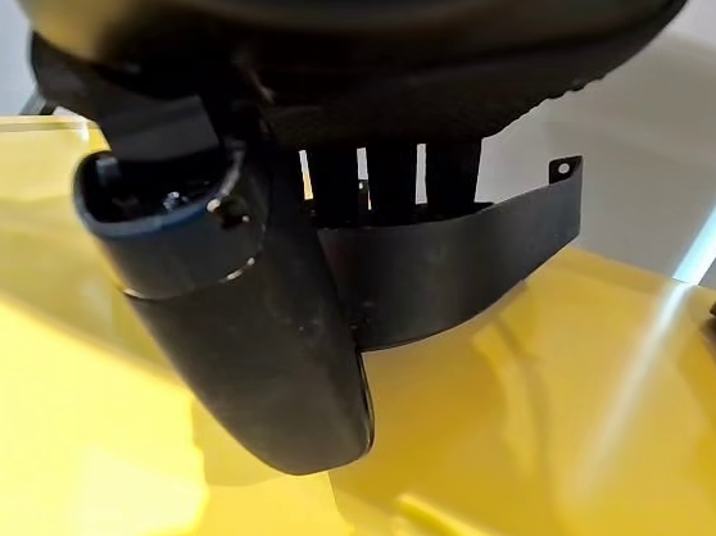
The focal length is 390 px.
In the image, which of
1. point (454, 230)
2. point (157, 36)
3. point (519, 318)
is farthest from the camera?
point (519, 318)

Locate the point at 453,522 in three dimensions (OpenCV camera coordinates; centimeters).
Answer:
(2.9, 7.6, 11.2)

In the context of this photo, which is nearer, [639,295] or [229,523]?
[229,523]

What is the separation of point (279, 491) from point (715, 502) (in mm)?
159

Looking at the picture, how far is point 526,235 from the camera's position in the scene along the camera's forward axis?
0.13 metres

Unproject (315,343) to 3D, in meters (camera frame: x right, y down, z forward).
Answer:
(-0.008, 0.014, 0.069)

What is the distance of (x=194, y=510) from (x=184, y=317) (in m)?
0.07

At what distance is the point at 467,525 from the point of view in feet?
0.37

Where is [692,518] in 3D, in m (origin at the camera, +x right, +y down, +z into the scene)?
(0.117, 0.088, 0.129)

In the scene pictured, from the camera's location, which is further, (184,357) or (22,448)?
(22,448)

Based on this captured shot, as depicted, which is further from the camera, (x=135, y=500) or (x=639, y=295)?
(x=639, y=295)

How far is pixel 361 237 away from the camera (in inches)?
3.18

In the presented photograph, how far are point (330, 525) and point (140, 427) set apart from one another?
2.60 inches

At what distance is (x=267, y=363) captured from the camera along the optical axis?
67mm

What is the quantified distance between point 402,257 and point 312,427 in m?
0.04

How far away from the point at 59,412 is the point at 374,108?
131 millimetres

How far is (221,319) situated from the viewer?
0.06 meters

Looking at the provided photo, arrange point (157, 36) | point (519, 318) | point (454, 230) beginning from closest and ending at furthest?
1. point (157, 36)
2. point (454, 230)
3. point (519, 318)

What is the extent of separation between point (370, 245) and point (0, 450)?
11.8cm

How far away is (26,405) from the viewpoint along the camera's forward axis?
0.12 meters

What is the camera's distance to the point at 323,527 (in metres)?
0.10

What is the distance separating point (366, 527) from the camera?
105mm

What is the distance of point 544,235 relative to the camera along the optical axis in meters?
0.14
